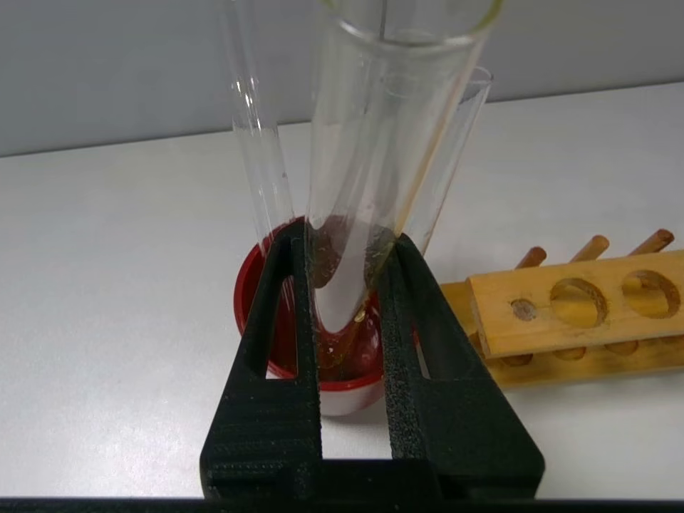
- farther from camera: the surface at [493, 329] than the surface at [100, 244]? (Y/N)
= N
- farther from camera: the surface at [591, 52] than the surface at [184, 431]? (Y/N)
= Y
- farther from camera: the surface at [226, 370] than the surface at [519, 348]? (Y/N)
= Y
